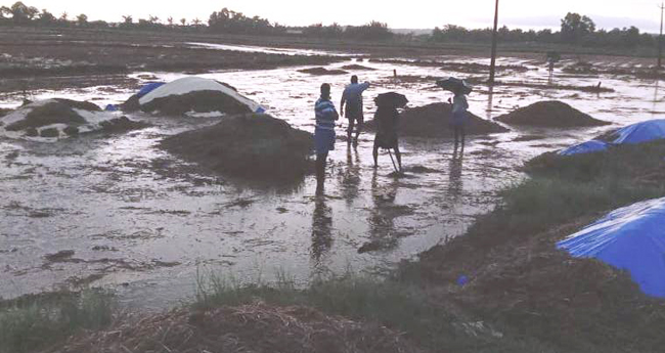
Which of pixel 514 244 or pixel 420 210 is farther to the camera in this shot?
pixel 420 210

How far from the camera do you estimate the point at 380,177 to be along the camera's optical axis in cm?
1048

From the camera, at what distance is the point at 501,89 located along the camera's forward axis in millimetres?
30062

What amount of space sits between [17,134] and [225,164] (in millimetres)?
5861

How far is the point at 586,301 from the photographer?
4.46 m

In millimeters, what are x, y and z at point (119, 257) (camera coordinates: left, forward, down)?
(2313, 6457, 876)

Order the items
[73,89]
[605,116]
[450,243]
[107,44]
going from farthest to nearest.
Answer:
[107,44] → [73,89] → [605,116] → [450,243]

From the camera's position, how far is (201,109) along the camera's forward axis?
18.0m

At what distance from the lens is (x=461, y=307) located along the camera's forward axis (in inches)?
189

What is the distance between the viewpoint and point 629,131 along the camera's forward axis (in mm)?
12297

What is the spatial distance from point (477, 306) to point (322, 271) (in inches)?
75.0

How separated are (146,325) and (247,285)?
67.2 inches

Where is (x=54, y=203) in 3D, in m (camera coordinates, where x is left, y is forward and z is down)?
(3.96, 8.48, 0.38)

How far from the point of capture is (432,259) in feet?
21.2

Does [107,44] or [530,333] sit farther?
[107,44]

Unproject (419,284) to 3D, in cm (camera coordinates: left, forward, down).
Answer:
(-82, 561, 102)

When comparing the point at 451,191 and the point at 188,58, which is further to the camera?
the point at 188,58

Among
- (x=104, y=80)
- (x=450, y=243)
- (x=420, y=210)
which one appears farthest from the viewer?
(x=104, y=80)

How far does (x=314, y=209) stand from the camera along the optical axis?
8539 mm

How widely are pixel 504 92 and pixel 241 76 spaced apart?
15181mm

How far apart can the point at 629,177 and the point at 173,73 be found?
30.2 m

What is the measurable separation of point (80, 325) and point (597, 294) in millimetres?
3760

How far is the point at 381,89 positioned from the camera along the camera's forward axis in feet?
90.6
